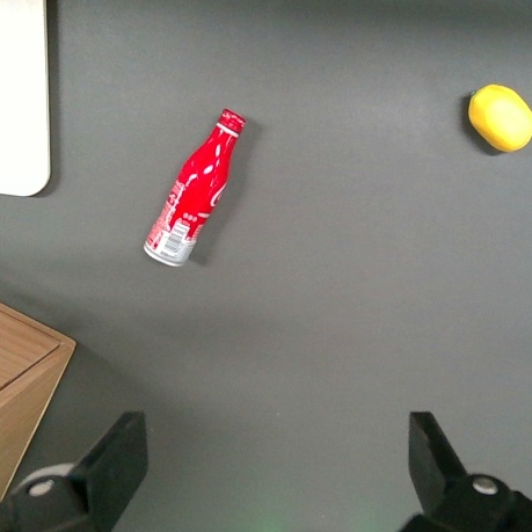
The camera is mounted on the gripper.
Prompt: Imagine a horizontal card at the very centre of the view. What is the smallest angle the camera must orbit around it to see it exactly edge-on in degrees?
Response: About 76°

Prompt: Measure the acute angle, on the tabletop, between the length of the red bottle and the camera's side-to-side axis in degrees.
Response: About 61°

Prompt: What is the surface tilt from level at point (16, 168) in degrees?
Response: About 1°

